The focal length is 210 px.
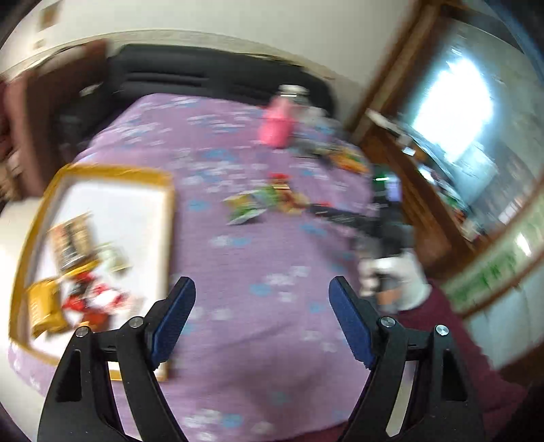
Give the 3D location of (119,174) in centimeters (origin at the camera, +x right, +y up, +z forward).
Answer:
(-25.6, 8.7, 30.6)

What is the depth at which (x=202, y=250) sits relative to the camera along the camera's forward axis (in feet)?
1.041

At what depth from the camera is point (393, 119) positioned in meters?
1.246

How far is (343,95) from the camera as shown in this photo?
161.0 cm

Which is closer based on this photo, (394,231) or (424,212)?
(394,231)

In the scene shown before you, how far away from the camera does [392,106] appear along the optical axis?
118.8 centimetres

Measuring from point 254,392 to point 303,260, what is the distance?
240 mm

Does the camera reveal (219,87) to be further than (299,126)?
Yes

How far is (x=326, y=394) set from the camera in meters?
0.222

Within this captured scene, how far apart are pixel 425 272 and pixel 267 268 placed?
1.012 metres

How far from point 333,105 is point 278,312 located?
1764mm

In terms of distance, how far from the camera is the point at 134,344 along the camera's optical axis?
2.20 inches

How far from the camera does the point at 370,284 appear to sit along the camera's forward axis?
281 millimetres

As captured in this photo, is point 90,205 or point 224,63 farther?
point 224,63

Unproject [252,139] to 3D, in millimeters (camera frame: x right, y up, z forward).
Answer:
(-30, 242, 573)

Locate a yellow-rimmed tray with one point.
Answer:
(167, 238)

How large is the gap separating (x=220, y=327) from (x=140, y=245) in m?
0.166

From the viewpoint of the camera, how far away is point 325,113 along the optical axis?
1.463m
